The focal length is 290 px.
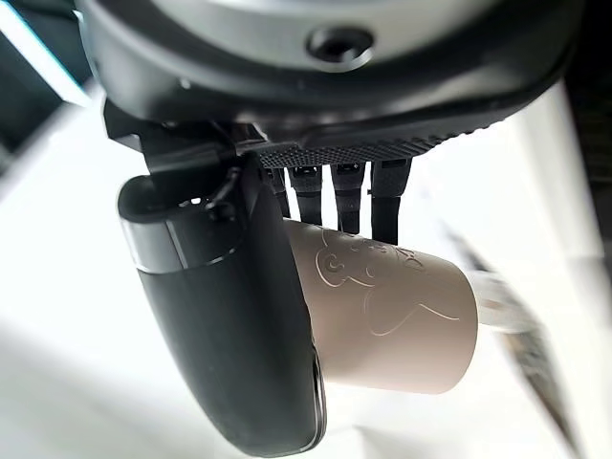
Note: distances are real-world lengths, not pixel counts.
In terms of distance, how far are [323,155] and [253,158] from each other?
0.079 ft

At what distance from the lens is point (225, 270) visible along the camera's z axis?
0.063 meters

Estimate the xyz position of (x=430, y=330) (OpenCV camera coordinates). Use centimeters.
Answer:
(5.3, 3.8, 12.3)

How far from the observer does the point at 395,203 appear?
14.4cm

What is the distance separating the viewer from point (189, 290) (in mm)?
63

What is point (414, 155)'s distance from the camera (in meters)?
0.081

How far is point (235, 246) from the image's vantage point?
0.063 meters

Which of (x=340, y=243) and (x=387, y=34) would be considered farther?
(x=340, y=243)

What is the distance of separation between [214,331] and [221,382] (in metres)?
0.016

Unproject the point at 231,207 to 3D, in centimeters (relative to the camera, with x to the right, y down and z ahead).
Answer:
(-1.5, -0.7, 6.0)

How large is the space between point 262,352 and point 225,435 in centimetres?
3.5

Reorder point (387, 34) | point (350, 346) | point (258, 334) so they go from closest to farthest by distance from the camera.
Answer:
1. point (387, 34)
2. point (258, 334)
3. point (350, 346)

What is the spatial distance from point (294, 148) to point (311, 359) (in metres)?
0.063

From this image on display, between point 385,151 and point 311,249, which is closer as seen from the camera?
point 385,151

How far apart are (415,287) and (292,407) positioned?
7.1 centimetres

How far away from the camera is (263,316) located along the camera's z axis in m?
0.071

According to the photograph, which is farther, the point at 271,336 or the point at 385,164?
the point at 385,164

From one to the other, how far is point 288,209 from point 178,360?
0.355 ft

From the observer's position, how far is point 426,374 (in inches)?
4.93

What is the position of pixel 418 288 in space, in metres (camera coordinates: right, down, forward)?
(0.049, 0.021, 0.124)

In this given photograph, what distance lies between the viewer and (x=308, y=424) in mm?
88

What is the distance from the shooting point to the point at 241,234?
0.206ft

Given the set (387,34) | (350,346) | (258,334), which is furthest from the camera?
(350,346)
